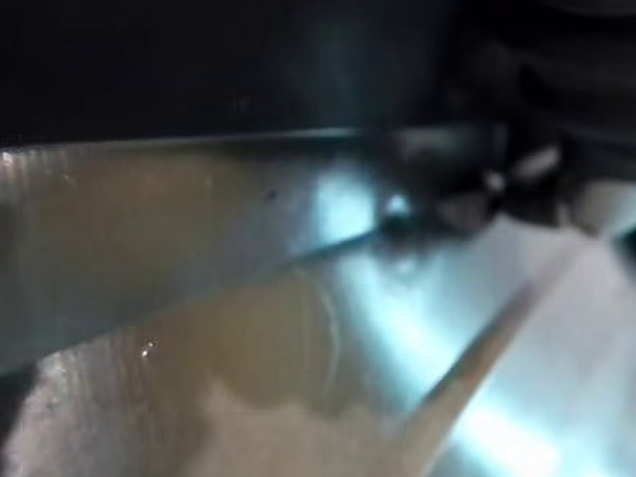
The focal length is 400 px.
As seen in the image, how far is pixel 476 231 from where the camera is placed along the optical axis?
0.198 metres

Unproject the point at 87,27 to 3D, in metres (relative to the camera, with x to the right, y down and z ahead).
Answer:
(-0.045, -0.041, 0.080)

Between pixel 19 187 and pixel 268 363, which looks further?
pixel 268 363

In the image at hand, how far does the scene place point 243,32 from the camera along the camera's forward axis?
0.334 ft

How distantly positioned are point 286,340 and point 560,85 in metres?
0.135

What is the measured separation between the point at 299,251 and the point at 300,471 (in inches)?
2.41

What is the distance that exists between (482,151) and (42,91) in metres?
0.189

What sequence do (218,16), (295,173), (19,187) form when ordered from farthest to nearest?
(295,173) > (218,16) > (19,187)

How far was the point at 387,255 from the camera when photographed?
15.1cm

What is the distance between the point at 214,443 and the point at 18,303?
0.174ft

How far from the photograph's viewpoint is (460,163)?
19.1 centimetres

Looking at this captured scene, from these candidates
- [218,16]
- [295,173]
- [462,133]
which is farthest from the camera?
[462,133]

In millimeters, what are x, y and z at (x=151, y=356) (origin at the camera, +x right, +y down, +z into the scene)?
(-37, 26, 92)

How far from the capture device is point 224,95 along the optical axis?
0.327 feet

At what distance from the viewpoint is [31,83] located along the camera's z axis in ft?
0.245

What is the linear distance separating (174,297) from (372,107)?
9.2 cm

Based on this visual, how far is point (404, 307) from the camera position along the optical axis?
0.505 ft

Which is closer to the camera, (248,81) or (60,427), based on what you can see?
(60,427)

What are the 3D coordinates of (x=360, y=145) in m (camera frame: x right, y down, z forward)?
(0.015, -0.032, 0.140)

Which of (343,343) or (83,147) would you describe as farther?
(343,343)

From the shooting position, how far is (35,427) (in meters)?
0.078

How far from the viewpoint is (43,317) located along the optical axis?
0.079 meters

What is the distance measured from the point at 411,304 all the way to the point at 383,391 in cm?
3.5
